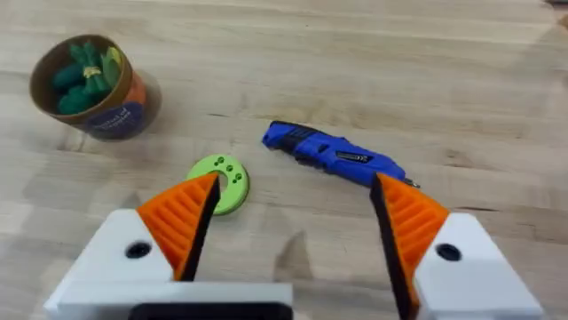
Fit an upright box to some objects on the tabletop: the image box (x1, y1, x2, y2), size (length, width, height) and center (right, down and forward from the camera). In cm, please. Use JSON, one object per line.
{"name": "brown paper cup", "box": [29, 35, 149, 139], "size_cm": [13.9, 12.9, 8.9], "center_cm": [-28.2, -10.2, 49.6]}

